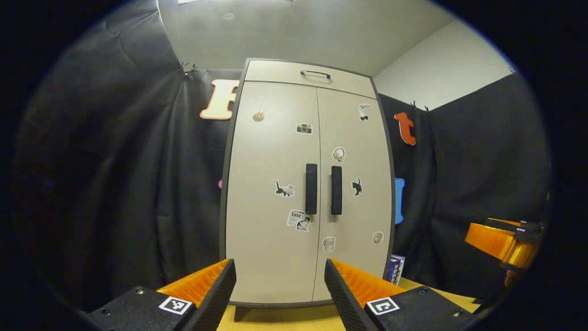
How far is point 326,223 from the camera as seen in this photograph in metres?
0.441

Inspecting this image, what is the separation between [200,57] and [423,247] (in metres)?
3.036

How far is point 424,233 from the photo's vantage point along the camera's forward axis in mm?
871

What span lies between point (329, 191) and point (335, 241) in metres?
0.151

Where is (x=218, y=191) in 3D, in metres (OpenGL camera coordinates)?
(-0.343, -0.133, -0.769)

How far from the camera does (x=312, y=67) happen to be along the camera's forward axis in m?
0.609

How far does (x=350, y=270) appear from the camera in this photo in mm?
111

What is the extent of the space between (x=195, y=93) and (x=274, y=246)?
96.4cm

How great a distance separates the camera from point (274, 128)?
49.2cm

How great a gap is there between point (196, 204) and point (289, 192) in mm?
536

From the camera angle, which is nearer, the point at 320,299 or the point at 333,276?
the point at 333,276

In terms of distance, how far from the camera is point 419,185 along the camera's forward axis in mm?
942

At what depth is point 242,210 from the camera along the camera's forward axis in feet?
1.371

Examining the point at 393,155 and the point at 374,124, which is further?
the point at 393,155

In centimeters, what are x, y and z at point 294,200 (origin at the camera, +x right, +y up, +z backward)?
(0.3, -9.8, -44.3)

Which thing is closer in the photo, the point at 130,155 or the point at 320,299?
the point at 320,299

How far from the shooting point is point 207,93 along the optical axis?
0.849 m
